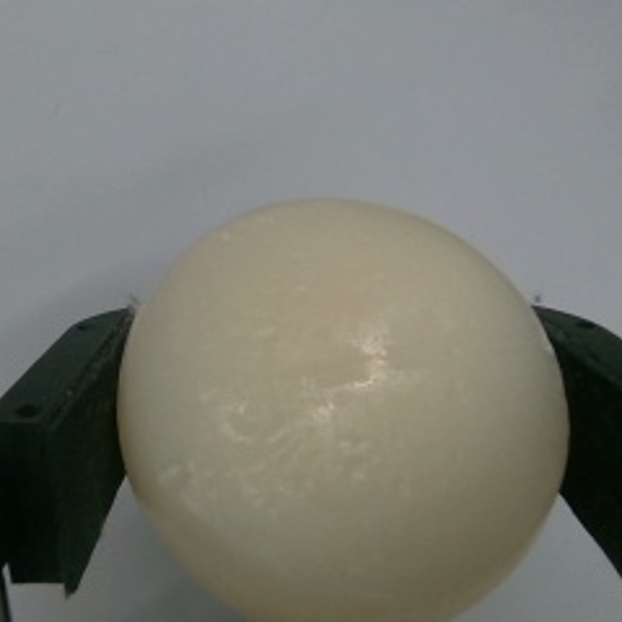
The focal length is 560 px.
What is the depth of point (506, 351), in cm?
7.5
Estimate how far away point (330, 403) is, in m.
0.07
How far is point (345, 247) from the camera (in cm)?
8.0
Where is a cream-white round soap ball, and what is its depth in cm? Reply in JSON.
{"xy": [343, 408], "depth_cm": 6.9}
